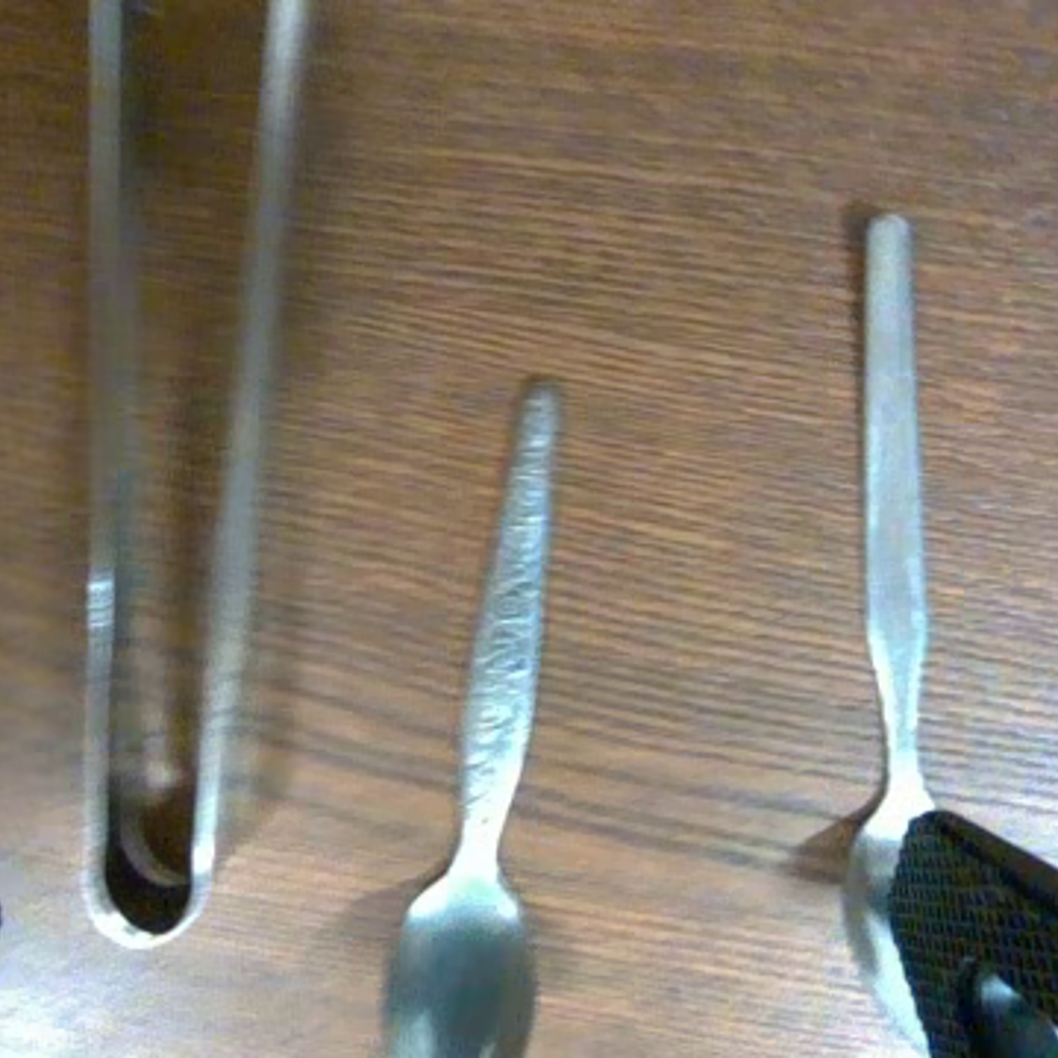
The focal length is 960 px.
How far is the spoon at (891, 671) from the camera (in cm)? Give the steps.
Physical size ≈ 14.1 cm
Edge pixels: (883, 1005), (902, 221)
Size in pixels = √((902 - 883)² + (1005 - 221)²) = 784 px
Distance from the camera = focal length × physical size / size in pixels = 960 × 14.1 / 784 = 17.3 cm
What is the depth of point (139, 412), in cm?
17.2
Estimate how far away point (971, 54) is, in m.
0.151
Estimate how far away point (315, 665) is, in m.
0.177
